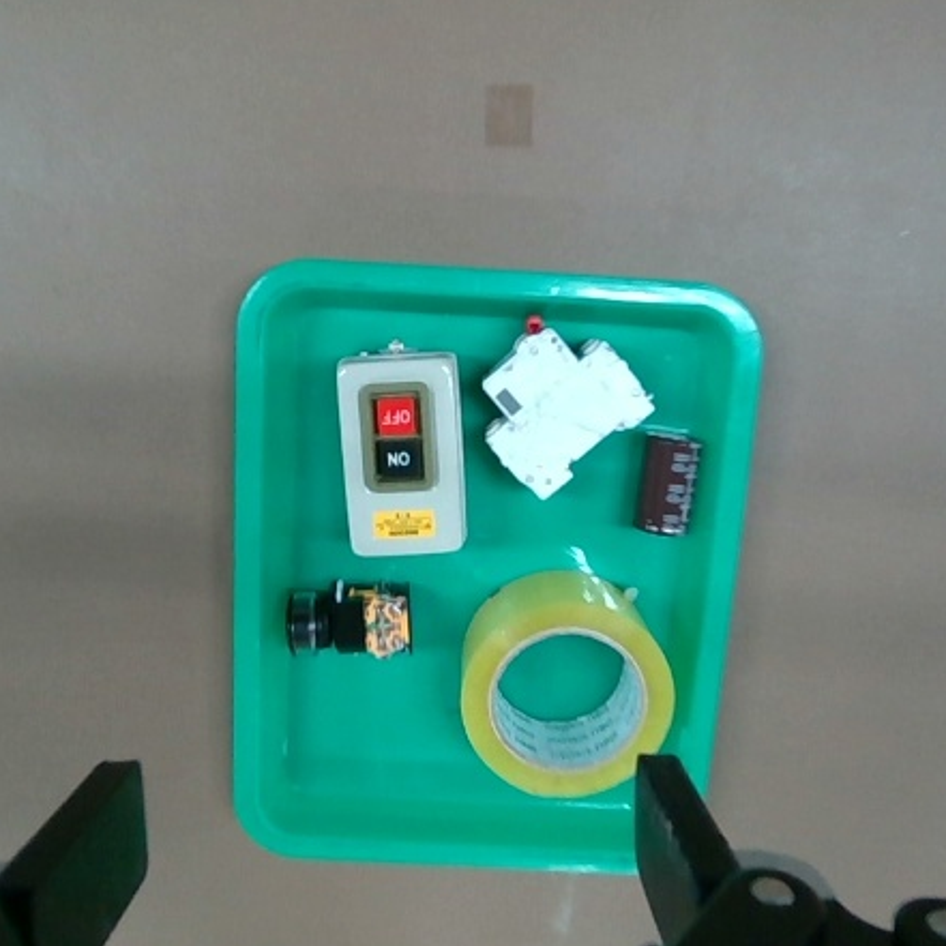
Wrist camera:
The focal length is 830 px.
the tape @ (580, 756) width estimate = 10.7 centimetres.
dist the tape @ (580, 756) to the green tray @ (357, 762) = 13.3 centimetres.
